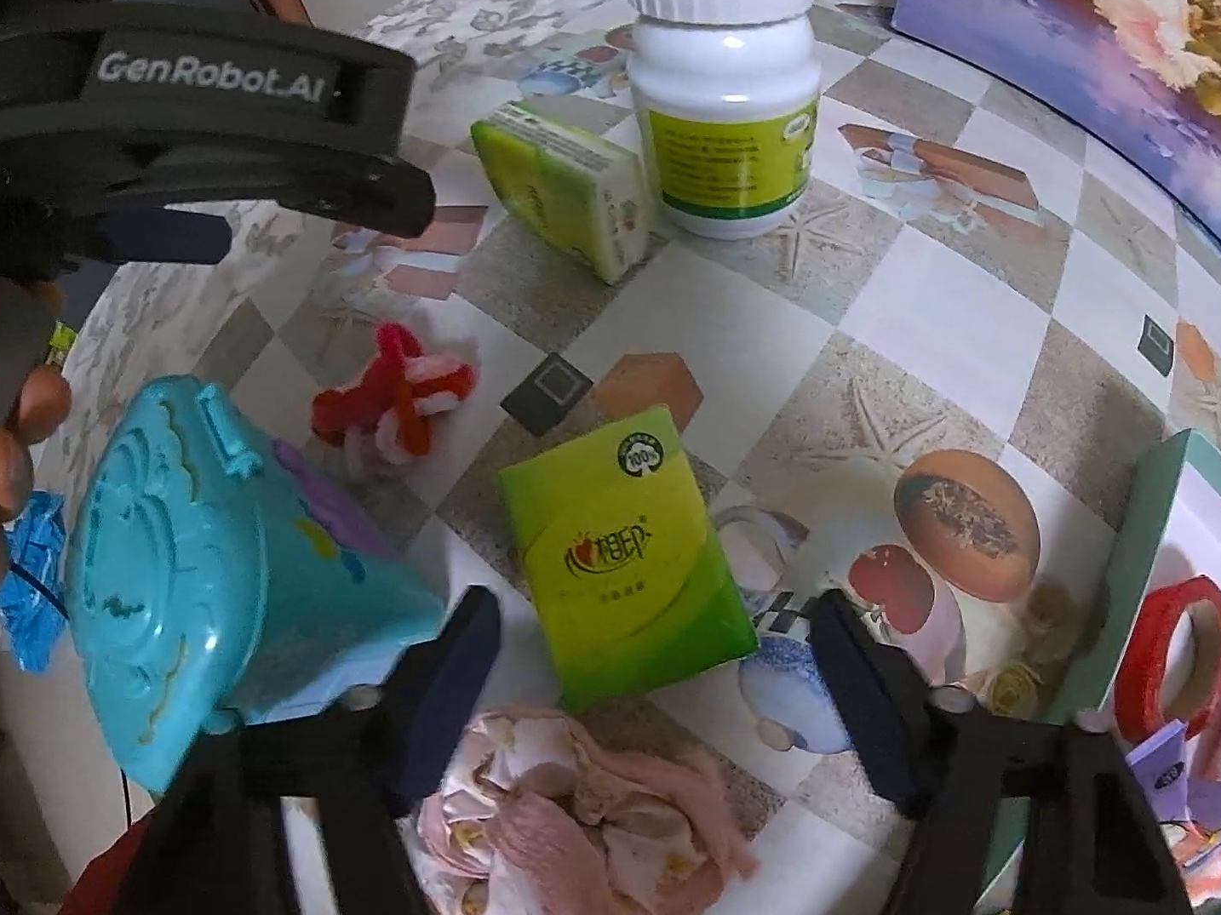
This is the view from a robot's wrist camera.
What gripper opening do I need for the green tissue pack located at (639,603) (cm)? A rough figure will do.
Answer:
4 centimeters
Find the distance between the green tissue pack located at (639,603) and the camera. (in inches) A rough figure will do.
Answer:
4 inches
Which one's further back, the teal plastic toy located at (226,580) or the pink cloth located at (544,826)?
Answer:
the pink cloth
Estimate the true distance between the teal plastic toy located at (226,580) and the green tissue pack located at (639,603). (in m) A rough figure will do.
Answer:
0.08 meters
